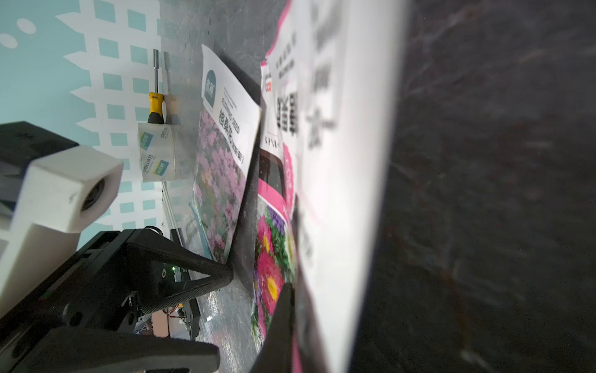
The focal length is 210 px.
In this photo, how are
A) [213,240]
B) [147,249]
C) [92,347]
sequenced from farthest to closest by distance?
[213,240], [147,249], [92,347]

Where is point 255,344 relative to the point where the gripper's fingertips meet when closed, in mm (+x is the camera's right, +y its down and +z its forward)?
(-28, 57, 52)

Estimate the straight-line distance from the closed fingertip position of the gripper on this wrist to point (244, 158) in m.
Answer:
0.078

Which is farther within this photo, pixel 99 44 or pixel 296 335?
pixel 99 44

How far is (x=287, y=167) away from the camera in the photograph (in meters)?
0.096

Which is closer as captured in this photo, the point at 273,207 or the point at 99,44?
the point at 273,207

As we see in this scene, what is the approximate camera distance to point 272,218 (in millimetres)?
113

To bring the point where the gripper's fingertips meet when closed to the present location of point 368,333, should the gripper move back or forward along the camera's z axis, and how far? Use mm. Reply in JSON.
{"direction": "back", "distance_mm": 25}

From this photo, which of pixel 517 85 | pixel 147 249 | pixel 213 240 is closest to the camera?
pixel 517 85

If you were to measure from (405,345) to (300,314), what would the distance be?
39 mm

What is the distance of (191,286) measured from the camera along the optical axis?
0.575 feet

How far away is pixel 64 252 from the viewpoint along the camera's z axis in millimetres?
130

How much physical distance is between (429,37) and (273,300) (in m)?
0.125

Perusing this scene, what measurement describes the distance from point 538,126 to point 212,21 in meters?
0.202

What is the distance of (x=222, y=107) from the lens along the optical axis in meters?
0.148

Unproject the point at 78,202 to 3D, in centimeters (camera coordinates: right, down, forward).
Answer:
(-10.2, 1.0, 9.8)

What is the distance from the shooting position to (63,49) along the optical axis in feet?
1.305

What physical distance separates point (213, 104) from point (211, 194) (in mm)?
73

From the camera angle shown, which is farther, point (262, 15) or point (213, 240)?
point (213, 240)

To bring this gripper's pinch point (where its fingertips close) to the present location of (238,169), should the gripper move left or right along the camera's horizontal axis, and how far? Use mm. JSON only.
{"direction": "left", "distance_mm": 37}

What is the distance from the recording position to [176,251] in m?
0.164

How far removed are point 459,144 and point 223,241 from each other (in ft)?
0.551

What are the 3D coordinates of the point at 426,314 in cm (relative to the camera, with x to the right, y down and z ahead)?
(3.6, 3.3, 5.6)

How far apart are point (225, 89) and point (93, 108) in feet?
1.669

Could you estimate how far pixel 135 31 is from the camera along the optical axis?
1.449ft

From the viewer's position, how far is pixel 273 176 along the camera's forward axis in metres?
0.108

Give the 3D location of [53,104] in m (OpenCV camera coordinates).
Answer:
(-0.484, -0.142, 0.419)
